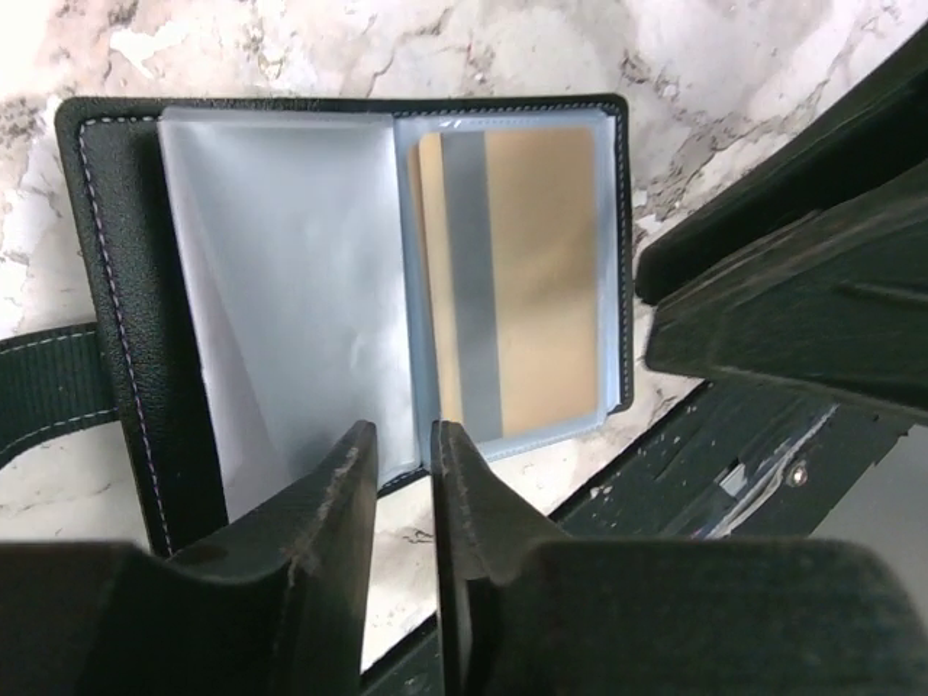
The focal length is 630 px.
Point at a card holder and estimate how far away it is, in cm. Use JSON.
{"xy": [399, 238], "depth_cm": 15.6}
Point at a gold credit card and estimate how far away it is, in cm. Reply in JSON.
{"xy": [502, 181], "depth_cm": 16.6}
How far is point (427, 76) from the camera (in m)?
0.164
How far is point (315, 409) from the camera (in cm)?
14.8
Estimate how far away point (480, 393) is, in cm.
17.6
